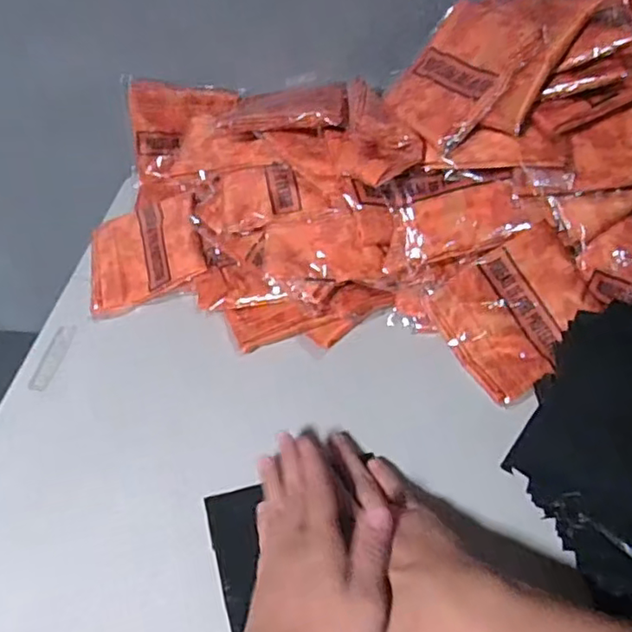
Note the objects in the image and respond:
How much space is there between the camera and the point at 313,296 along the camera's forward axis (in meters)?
0.55

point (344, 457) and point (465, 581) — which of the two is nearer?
point (465, 581)

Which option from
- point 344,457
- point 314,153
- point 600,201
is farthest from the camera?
point 314,153

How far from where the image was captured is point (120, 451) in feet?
1.71

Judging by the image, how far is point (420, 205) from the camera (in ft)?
1.75

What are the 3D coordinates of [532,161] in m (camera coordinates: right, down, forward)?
(0.180, -0.128, 0.505)

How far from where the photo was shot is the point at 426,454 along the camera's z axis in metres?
0.49

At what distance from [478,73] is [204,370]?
0.35 metres

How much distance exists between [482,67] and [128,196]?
1.421 feet

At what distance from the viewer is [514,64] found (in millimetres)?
478

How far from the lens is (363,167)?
50.2cm

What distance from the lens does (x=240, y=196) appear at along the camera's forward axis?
57.9 cm

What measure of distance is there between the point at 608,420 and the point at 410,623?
22.2cm

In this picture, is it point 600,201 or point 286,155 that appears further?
point 286,155

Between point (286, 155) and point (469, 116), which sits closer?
point (469, 116)

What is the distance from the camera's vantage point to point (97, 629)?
46.2 centimetres

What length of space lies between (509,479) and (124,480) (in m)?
0.31

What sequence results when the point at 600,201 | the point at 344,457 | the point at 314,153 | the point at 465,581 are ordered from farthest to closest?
the point at 314,153 → the point at 600,201 → the point at 344,457 → the point at 465,581

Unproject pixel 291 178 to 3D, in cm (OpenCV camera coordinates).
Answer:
(-2.3, -13.0, 57.5)

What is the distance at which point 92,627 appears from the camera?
46.2cm

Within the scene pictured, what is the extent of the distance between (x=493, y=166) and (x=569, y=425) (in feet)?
0.70

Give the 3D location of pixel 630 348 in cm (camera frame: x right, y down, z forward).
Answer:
(25.0, 2.6, 48.4)

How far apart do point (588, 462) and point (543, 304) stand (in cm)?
14.8
